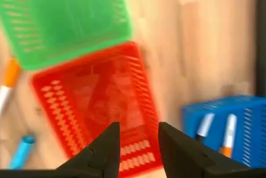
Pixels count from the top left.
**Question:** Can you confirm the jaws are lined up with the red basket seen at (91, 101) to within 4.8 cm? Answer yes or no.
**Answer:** no

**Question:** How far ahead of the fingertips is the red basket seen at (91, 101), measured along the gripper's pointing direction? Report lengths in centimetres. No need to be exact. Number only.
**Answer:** 14

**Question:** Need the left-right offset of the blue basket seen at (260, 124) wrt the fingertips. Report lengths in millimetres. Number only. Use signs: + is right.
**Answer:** +175

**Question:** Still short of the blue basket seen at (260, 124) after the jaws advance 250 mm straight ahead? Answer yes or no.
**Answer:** no

